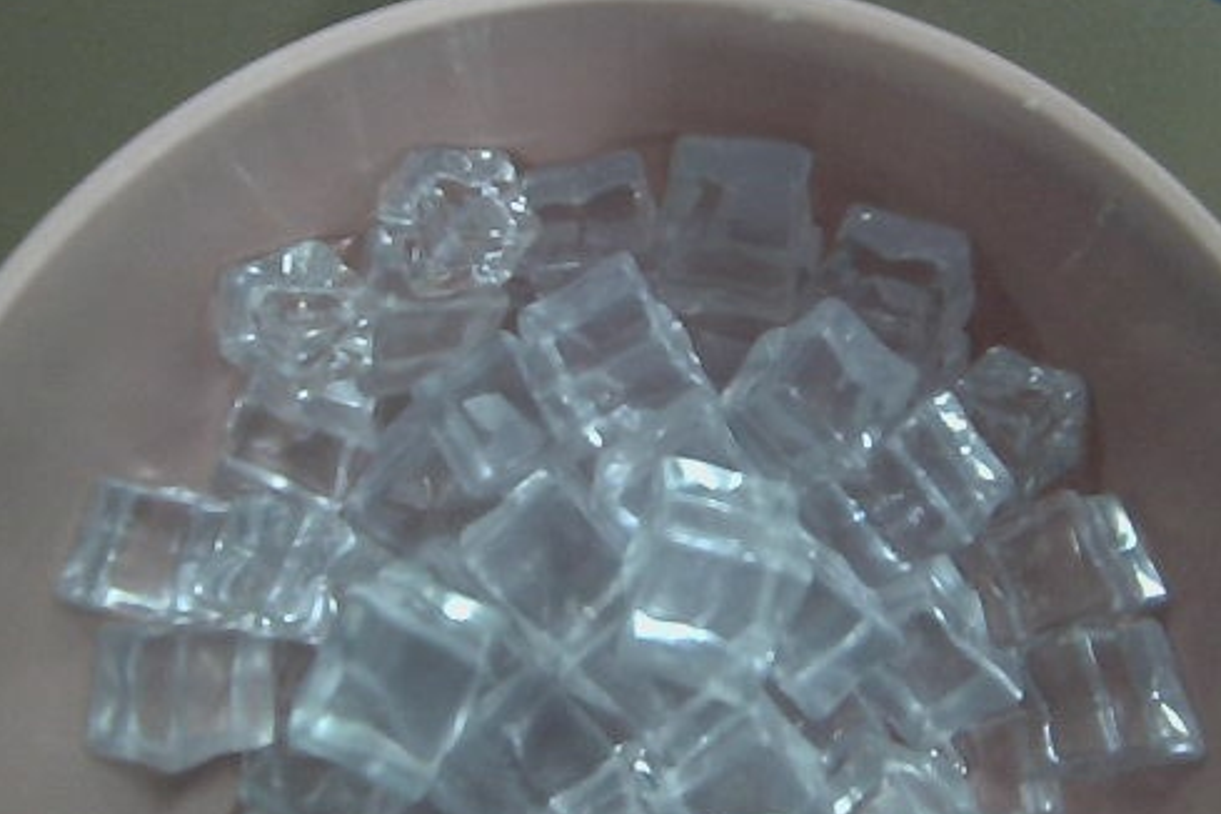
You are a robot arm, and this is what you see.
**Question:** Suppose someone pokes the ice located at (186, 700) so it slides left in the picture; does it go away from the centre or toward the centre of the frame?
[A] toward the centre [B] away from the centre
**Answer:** [B] away from the centre

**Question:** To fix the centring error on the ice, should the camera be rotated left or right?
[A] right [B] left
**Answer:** [B] left

